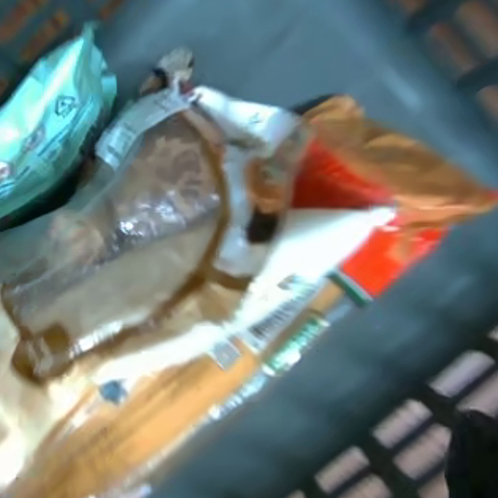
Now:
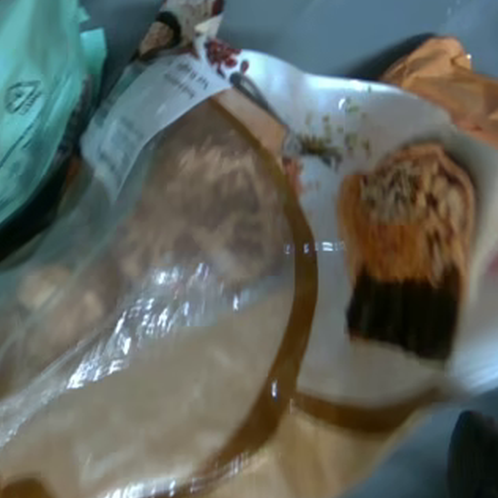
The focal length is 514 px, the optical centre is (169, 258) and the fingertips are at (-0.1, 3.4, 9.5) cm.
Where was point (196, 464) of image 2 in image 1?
[153, 309]
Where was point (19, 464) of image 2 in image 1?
[46, 322]
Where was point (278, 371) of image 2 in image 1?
[205, 260]
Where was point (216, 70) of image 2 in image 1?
[183, 98]
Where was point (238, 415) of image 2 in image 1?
[179, 283]
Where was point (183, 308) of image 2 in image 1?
[152, 227]
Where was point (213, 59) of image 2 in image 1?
[182, 91]
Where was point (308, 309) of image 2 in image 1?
[222, 227]
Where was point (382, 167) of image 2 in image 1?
[273, 155]
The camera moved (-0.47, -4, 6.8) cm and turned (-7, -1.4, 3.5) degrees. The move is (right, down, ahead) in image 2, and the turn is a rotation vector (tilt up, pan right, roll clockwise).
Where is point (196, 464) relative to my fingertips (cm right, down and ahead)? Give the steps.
Match in image 1: (153, 309)
Lens distortion: small
Without the rotation = (153, 309) rotated by (7, 1.4, -3.5) degrees = (167, 247)
Disparity in y = 247 - 464 = -217 px
Pixels from centre = 247 - 258 = -11 px
Depth = (focal length * move down - pixels from centre * move ahead) / disparity = (514 * (-4) - (-11) * 6.8) / (-217) = (-2056 - (-74.8)) / (-217) = -1981.2 / (-217) = 9.1 cm
Right of the camera = (x - centre x) * depth / focal length = (196 - 169) * 9.1 / 514 = 0.5 cm
Down from the camera = (y - centre y) * depth / focal length = (464 - 258) * 9.1 / 514 = 3.6 cm
Offset = (right, down, depth) - fingertips = (0.5, 3.6, 9.1) - (-0.1, 3.4, 9.5) = (0.6, 0.2, -0.4) cm
If I closed now, would that point be between the fingertips? yes
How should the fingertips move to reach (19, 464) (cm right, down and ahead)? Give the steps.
Match in image 1: (46, 322)
Lens distortion: small
Without the rotation = (46, 322) rotated by (7, 1.4, -3.5) degrees = (62, 266)
Disparity in y = 266 - 464 = -198 px
Pixels from centre = 266 - 258 = 8 px
Depth = (focal length * move down - pixels from centre * move ahead) / disparity = (514 * (-4) - 8 * 6.8) / (-198) = (-2056 - 54.4) / (-198) = -2110.4 / (-198) = 10.7 cm
Right of the camera = (x - centre x) * depth / focal length = (19 - 169) * 10.7 / 514 = -3.1 cm
Down from the camera = (y - centre y) * depth / focal length = (464 - 258) * 10.7 / 514 = 4.3 cm
Offset = (right, down, depth) - fingertips = (-3.1, 4.3, 10.7) - (-0.1, 3.4, 9.5) = (-3.0, 0.9, 1.2) cm
If I closed now, would that point be between the fingertips? maybe
